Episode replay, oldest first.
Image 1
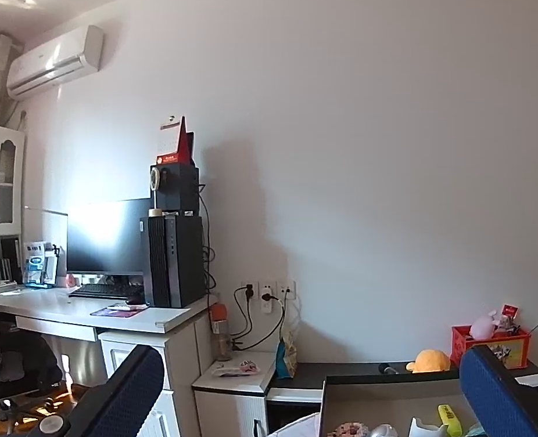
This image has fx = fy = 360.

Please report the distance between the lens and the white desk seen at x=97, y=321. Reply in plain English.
The depth is 1.21 meters.
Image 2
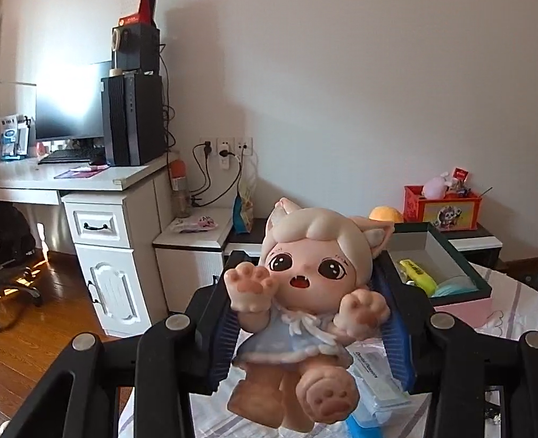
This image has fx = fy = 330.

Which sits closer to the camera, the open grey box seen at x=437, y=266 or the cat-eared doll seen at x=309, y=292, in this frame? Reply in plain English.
The cat-eared doll is closer to the camera.
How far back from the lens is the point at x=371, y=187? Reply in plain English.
Its depth is about 1.50 meters.
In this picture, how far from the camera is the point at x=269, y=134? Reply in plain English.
Depth: 1.46 meters.
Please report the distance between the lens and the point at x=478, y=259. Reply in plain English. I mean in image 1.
About 1.43 meters.
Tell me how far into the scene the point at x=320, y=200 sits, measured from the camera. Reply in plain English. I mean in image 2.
It's about 1.54 meters away.
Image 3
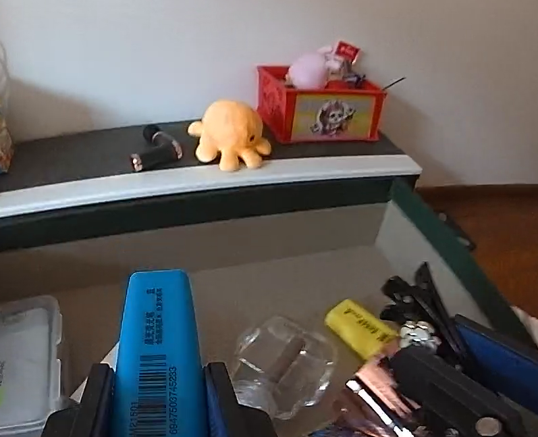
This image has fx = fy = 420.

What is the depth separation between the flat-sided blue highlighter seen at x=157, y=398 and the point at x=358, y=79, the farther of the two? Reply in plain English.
Just about 1.11 meters.
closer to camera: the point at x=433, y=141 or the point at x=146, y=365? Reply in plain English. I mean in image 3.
The nearer one is the point at x=146, y=365.
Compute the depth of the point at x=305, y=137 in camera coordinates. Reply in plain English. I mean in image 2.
Maybe 1.45 meters.
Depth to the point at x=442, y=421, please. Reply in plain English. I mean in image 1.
Around 0.46 meters.
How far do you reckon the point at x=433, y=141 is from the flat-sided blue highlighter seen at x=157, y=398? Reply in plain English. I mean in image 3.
I get 1.72 meters.
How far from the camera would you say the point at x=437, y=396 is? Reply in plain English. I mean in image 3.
Looks like 0.11 meters.
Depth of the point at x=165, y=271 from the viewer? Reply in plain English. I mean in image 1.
Close to 1.38 meters.
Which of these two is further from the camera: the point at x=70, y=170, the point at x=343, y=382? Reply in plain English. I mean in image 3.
The point at x=70, y=170 sits farther back.
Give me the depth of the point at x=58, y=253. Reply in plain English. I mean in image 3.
About 0.20 meters.
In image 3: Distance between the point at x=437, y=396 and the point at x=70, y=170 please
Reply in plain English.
0.98 meters or so.
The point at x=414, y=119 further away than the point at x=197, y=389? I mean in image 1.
yes
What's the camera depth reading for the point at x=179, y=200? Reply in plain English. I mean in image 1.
Close to 1.44 meters.
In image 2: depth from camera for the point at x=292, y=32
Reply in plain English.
The point at x=292, y=32 sits about 1.29 meters away.
